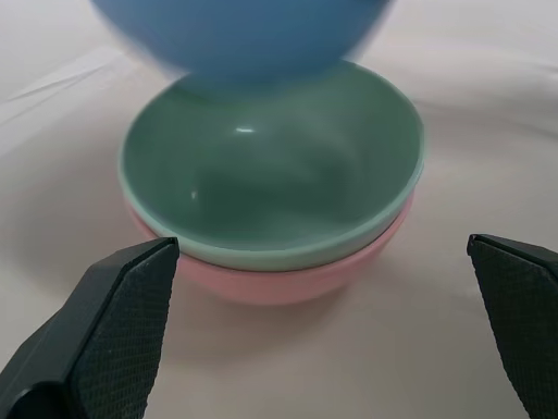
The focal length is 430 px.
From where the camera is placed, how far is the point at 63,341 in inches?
2.40

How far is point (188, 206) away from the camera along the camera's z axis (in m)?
0.235

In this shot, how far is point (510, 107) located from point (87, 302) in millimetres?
361

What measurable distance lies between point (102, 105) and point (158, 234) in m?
0.210

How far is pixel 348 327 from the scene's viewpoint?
19.9cm

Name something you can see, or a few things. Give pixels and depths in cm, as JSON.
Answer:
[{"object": "green bowl", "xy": [274, 168], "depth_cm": 25.5}, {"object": "pink bowl", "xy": [286, 276], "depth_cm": 16.1}]

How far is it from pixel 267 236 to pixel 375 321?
70 mm

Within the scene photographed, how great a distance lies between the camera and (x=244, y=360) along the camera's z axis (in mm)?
186

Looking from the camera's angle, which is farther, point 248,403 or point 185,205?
point 185,205

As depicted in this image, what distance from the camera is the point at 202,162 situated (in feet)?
0.814

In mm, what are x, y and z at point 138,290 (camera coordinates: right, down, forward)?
(-25, 14, 77)

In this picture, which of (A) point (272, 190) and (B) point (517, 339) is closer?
(B) point (517, 339)

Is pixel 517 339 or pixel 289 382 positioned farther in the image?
pixel 289 382

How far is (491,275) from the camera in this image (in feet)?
0.298

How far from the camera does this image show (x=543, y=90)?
358mm

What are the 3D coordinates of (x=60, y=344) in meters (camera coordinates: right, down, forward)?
(-0.031, 0.019, 0.060)

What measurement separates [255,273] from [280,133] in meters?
0.122

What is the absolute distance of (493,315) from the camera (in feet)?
0.298
